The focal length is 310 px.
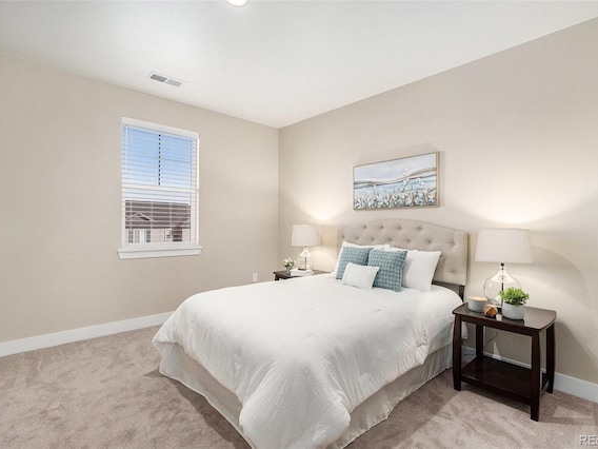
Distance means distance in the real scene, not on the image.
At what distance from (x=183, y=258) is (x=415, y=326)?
2952 mm

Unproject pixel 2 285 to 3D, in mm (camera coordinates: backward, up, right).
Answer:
(-2956, -551, -2689)

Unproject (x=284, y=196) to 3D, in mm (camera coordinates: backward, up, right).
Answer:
(-4879, 433, -212)

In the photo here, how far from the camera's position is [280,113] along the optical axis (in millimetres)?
4274

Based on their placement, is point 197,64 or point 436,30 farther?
point 197,64

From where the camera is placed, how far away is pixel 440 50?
2.62 metres

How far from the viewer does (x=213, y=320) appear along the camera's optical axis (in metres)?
2.04

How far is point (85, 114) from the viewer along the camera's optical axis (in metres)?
3.35

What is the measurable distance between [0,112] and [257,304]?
294 cm

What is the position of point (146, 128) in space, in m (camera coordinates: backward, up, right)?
(-3.76, 1.13, -1.78)

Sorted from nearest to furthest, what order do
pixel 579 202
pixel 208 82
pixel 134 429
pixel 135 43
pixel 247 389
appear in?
1. pixel 247 389
2. pixel 134 429
3. pixel 579 202
4. pixel 135 43
5. pixel 208 82

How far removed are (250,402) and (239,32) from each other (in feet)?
8.43

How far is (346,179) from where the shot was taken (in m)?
3.94

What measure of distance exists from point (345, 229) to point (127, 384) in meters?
2.60

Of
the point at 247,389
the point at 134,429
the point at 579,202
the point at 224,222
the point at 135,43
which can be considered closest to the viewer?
the point at 247,389

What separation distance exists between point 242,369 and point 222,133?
3.45m

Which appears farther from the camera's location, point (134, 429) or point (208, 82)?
point (208, 82)

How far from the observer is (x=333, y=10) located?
7.19 ft

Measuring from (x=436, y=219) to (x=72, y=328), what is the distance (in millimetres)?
3831

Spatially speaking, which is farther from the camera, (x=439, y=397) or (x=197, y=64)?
(x=197, y=64)

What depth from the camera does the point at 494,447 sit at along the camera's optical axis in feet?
5.53

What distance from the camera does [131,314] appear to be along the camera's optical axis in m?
3.65

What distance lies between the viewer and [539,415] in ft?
6.47
